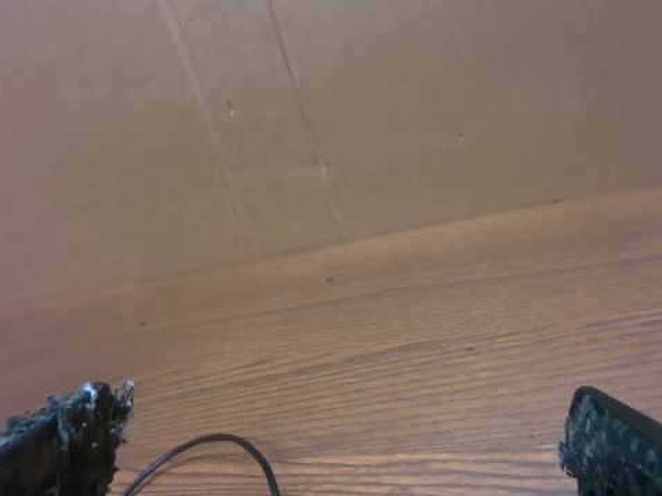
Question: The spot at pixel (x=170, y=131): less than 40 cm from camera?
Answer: no

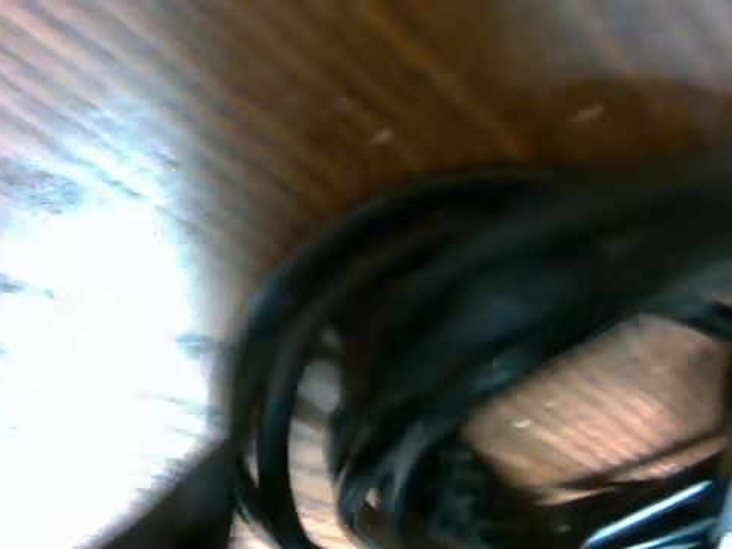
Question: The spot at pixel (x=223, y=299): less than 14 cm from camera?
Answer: yes

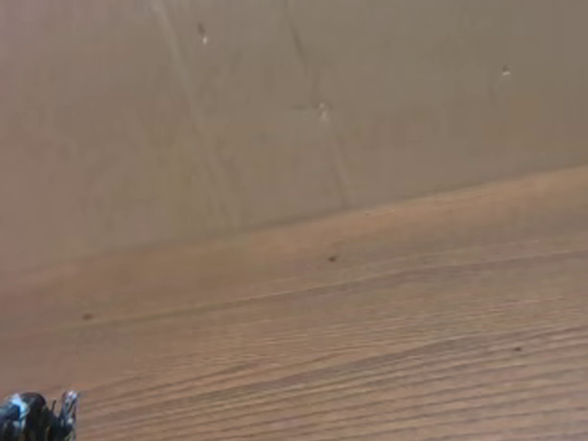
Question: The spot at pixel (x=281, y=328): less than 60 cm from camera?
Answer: yes

